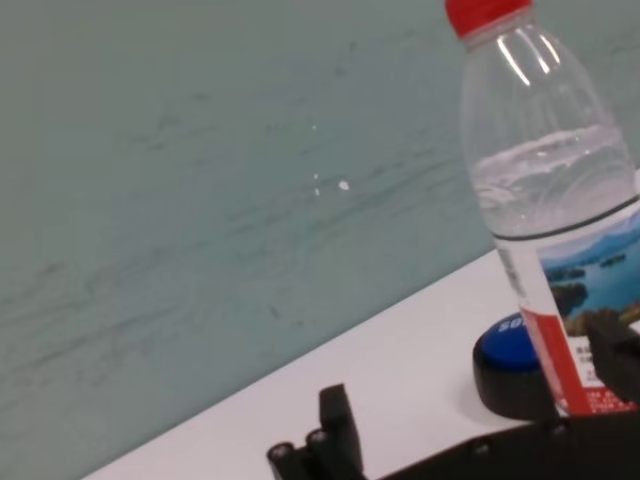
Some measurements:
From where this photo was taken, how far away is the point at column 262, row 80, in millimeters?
545
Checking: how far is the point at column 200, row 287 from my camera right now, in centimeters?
53.9
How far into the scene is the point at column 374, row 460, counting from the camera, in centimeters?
38.0
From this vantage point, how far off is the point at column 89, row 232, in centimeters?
50.4
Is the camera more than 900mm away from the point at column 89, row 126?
No
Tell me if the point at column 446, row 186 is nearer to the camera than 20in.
No
